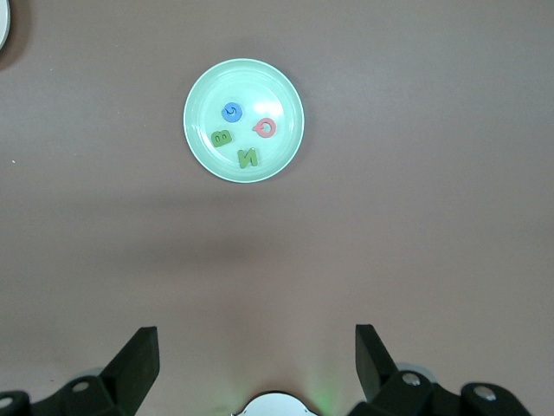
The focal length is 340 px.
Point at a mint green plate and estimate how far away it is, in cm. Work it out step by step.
Position in the image: (237, 152)
Opposite edges: (244, 59), (244, 182)
Size in pixels = 182 - 59 = 123 px
Real size ~ 19.7 cm
Distance from the camera = focal length * real size / size in pixels = 340 * 19.7 / 123 = 54.5 cm
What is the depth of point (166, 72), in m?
0.56
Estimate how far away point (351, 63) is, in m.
0.55
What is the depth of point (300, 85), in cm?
55.8
